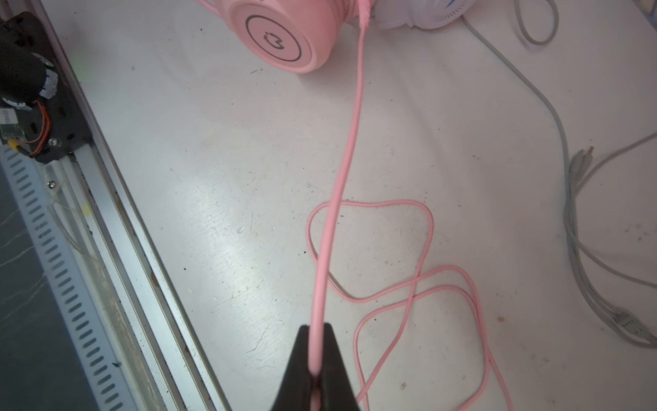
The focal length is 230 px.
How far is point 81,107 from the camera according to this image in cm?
29.6

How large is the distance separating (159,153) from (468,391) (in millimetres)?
464

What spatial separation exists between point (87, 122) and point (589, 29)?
0.68 meters

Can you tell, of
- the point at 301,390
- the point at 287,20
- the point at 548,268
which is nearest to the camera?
the point at 301,390

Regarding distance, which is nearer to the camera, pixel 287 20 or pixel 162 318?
pixel 287 20

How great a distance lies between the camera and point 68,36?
30.6 centimetres

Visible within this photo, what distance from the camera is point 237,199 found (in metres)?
0.29

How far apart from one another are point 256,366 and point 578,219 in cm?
42.4

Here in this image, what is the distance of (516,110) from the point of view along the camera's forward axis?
31.5 cm

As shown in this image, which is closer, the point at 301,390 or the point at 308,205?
the point at 301,390

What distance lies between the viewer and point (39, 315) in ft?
0.87

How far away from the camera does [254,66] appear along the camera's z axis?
0.31 metres

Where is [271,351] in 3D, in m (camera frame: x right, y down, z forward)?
(-0.068, 0.162, 0.274)

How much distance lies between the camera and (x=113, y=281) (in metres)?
0.28

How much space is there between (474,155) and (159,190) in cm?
40.6

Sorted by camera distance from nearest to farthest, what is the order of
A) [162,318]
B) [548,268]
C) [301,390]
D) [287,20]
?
[301,390], [287,20], [162,318], [548,268]

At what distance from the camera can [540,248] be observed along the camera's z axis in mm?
298

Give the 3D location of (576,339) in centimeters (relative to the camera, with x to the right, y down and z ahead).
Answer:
(28.7, 14.5, 28.8)

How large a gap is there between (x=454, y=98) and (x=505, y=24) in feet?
0.41

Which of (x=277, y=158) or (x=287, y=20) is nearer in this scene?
(x=287, y=20)

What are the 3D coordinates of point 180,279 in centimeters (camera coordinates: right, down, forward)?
(-18.3, 8.6, 27.9)

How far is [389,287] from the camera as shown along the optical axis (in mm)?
285

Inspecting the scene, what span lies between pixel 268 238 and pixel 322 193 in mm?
85
